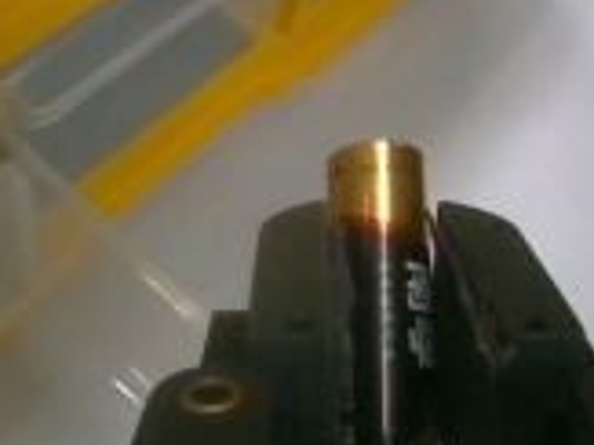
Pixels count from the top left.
Operator: Identify the one closer to the camera: point (169, 140) or point (180, 1).
Robot: point (180, 1)
Operator: Identify the one closer to the camera: point (399, 103) or point (169, 111).
Robot: point (169, 111)
Operator: Identify the one closer to the camera: point (198, 60) or point (450, 133).
Robot: point (198, 60)
Operator: How much distance separates the camera from point (282, 122)? (Unit: centimetres)
Robot: 29.4 centimeters
Operator: Based on this photo, what's the distance between point (180, 1) and point (198, 60)? (Unit: centimetres)
Robot: 6.2 centimeters
